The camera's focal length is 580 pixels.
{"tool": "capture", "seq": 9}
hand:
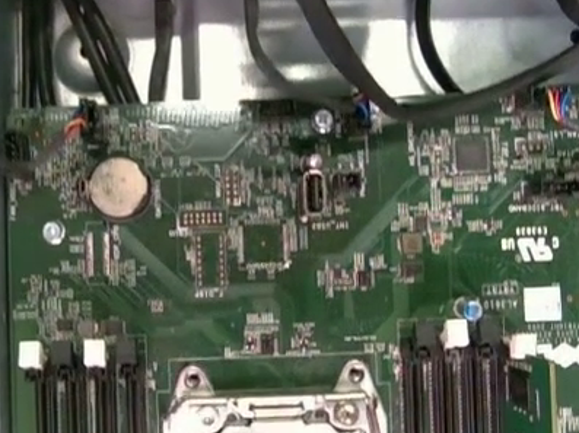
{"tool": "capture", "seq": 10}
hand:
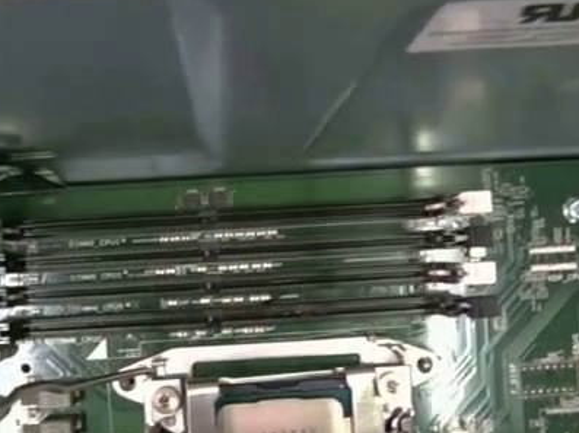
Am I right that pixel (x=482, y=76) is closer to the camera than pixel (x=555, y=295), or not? yes
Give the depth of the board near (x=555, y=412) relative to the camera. I'd estimate 0.193 metres.
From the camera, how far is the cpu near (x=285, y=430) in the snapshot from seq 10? 0.174 metres, roughly.
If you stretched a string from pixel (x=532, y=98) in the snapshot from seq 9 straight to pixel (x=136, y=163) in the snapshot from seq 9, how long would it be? About 0.141 metres.
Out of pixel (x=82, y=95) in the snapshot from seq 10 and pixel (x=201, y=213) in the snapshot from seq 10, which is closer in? Closer: pixel (x=82, y=95) in the snapshot from seq 10
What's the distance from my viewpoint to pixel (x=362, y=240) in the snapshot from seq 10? 0.187 metres or so.
